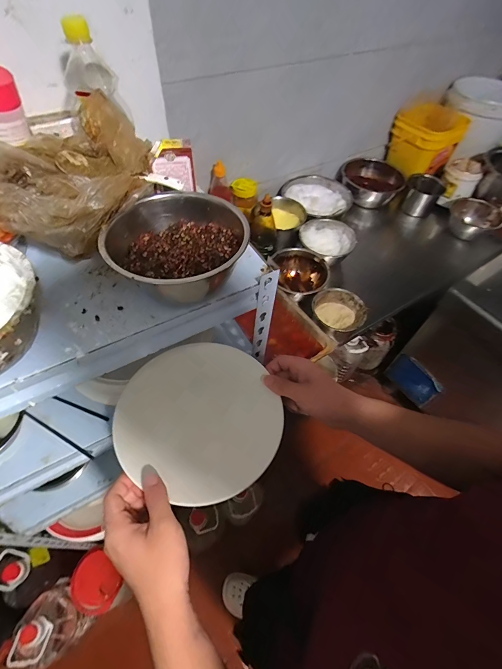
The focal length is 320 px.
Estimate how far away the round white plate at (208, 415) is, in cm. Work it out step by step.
Edge pixels: (111, 424), (284, 424)
Physical size ≈ 23.8 cm
Size in pixels = 284 - 111 = 173 px
Distance = focal length * physical size / size in pixels = 320 * 23.8 / 173 = 44.0 cm
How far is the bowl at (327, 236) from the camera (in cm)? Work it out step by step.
Edge pixels: (298, 233), (356, 242)
Physical size ≈ 18.3 cm
Size in pixels = sqrt((356 - 298)^2 + (242 - 233)^2) = 59 px
Distance = focal length * physical size / size in pixels = 320 * 18.3 / 59 = 99.3 cm
